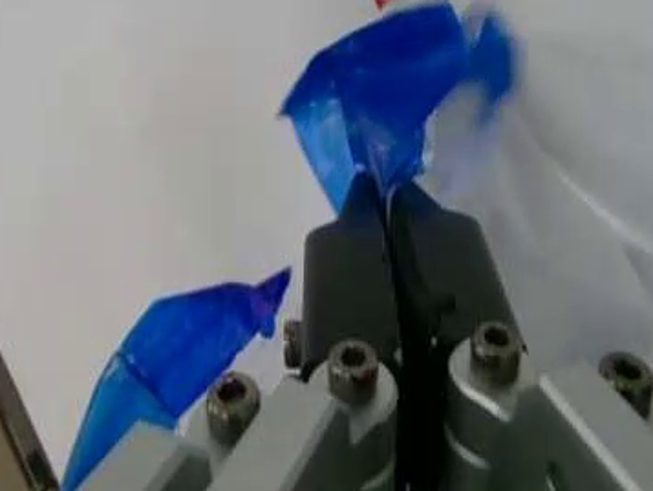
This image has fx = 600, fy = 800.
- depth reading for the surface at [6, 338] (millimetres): 836
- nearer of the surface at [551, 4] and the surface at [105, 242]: surface at [551, 4]
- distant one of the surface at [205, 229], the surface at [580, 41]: surface at [205, 229]
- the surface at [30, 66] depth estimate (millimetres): 636
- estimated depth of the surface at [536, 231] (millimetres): 371
